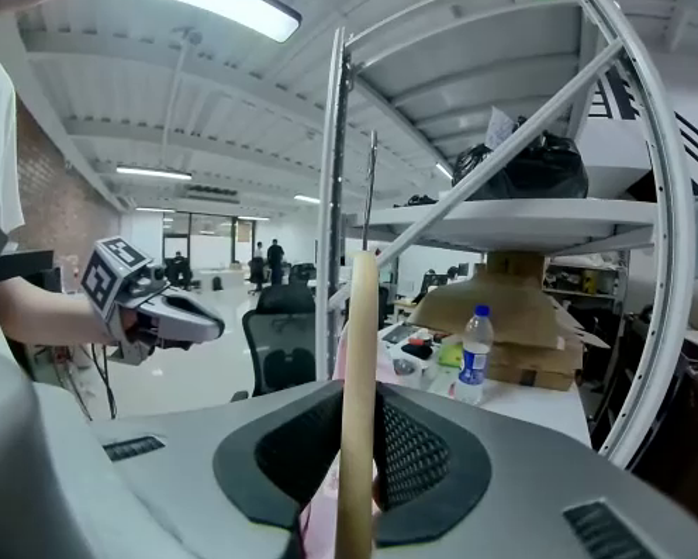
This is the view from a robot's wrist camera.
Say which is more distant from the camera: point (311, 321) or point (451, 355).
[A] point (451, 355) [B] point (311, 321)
B

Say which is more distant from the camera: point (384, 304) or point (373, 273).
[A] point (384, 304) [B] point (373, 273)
A

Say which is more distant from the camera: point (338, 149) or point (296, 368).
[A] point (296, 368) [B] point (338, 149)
A

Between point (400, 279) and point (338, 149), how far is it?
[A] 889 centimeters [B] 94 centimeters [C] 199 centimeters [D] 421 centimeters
D

